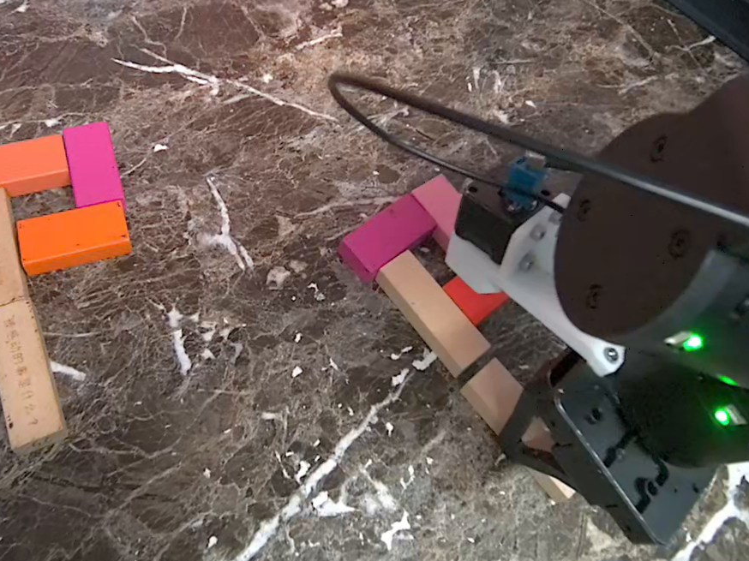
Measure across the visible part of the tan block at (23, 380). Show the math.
Actual size ~ 7.6 cm
Edges: (5, 305), (40, 445)
Apparent size = sqrt((40 - 5)**2 + (445 - 305)**2) = 144 px
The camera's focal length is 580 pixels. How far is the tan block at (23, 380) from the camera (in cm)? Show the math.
Depth = focal length * actual size / apparent size = 580 * 7.6 / 144 = 30.6 cm
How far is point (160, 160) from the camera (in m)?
0.39
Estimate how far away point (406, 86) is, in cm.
45.3
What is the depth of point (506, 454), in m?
0.33
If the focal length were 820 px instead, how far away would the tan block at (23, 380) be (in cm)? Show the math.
Depth = focal length * actual size / apparent size = 820 * 7.6 / 144 = 43.3 cm
